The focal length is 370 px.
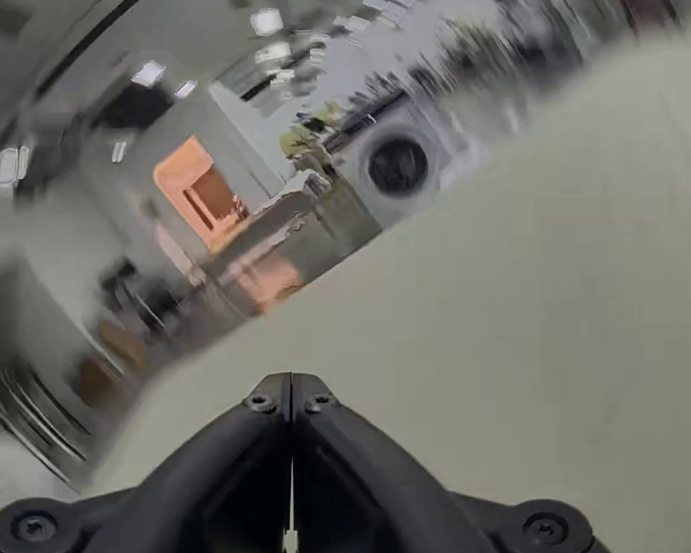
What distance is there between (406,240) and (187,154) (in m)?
6.892

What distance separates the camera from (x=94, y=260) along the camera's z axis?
5.420 meters

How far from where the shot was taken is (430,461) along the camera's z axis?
0.351 m

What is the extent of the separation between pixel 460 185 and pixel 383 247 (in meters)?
0.248

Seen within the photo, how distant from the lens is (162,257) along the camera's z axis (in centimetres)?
621.3

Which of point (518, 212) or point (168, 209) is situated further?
point (168, 209)

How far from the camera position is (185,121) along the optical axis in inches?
240.39

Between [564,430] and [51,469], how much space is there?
4460 millimetres

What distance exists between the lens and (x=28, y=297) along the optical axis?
163.18 inches

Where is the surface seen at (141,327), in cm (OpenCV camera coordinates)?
(-338.3, 96.4, 558.2)

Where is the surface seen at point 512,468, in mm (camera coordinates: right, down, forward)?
(151, 173, 285)

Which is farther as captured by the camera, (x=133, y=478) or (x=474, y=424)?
(x=133, y=478)

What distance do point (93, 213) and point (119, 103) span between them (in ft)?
7.412

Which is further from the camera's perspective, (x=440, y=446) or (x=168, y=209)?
(x=168, y=209)

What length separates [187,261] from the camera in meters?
6.759

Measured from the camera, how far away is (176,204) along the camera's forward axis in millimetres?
6634

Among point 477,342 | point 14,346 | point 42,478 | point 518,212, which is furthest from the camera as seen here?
point 14,346

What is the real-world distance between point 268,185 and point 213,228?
1467 millimetres

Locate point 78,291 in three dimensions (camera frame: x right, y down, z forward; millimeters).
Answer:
(-4115, 386, 4757)

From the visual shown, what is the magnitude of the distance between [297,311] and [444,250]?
1.369 ft

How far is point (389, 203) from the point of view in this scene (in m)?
2.087

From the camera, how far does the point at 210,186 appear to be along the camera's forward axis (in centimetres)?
681.0

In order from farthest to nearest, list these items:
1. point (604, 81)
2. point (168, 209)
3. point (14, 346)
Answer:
point (168, 209), point (14, 346), point (604, 81)
